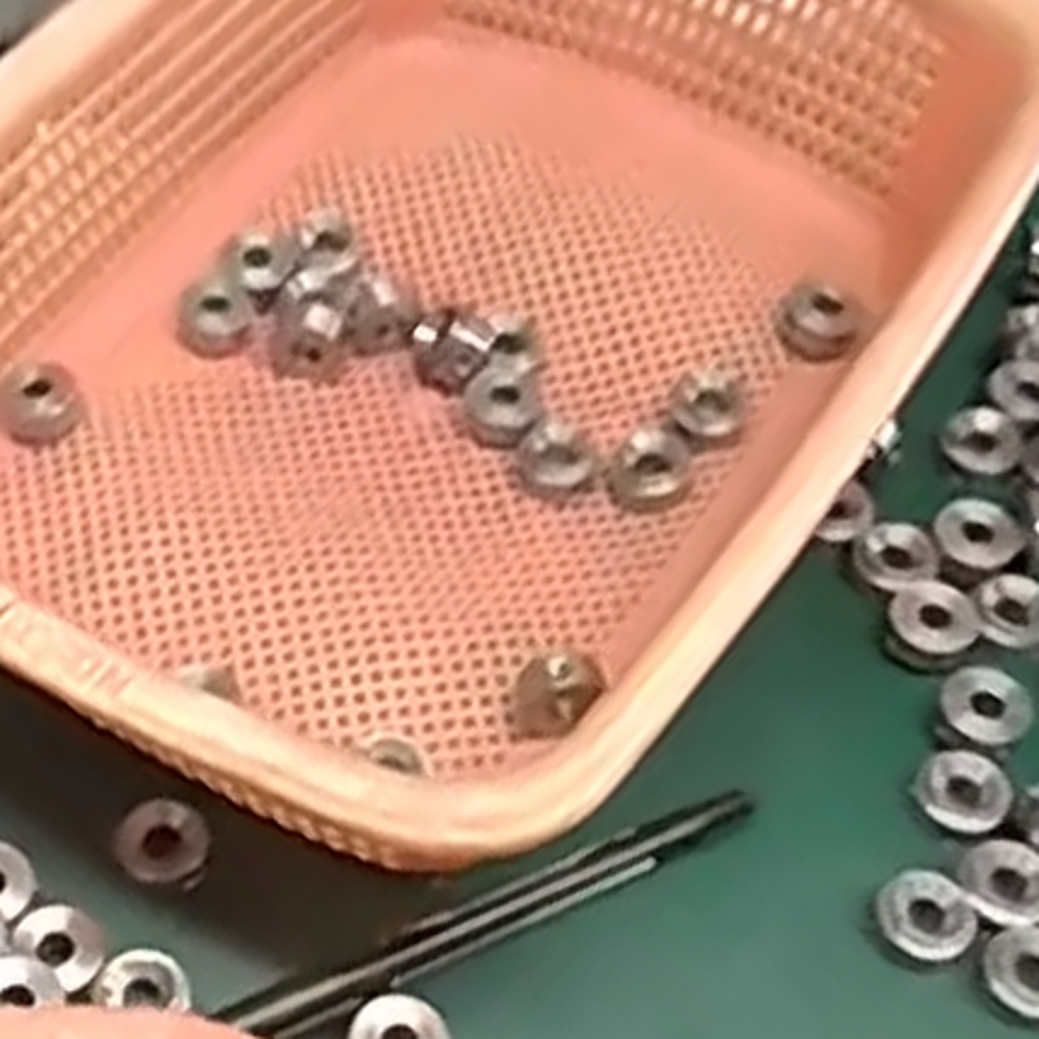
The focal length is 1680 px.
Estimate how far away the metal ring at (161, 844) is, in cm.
36.4
